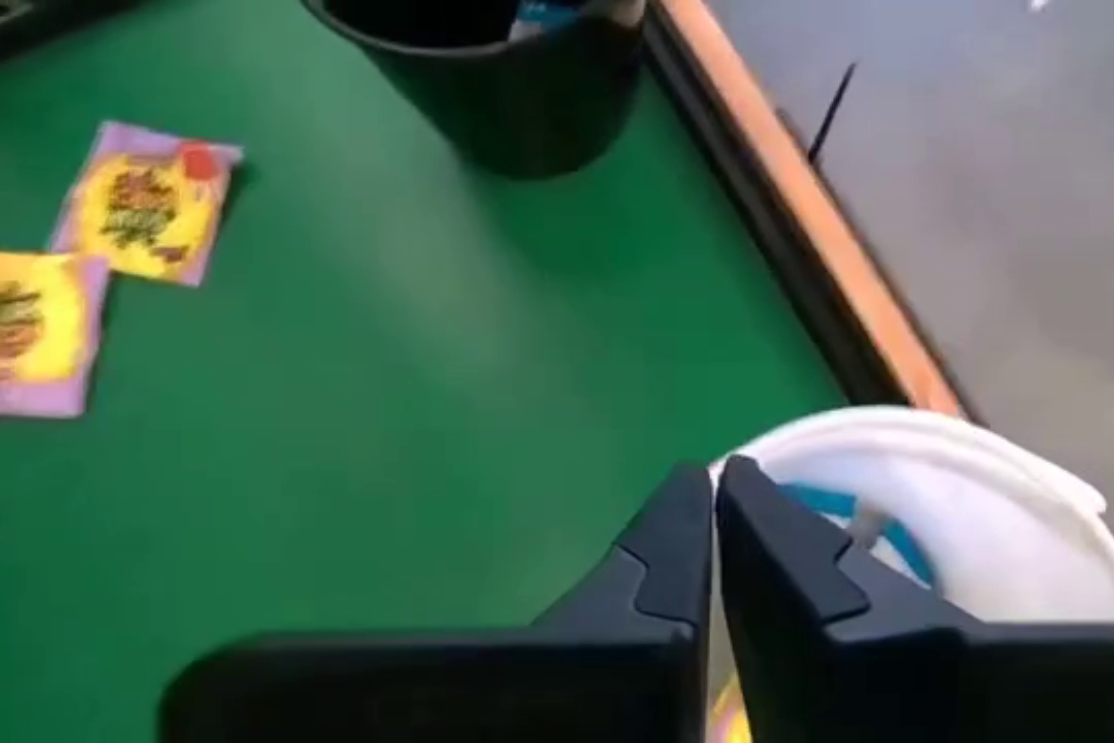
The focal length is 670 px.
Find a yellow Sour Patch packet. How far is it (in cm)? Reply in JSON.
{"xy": [46, 289], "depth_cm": 33.2}
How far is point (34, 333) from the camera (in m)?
0.328
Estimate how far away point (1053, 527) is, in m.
0.203
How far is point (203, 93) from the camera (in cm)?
36.7
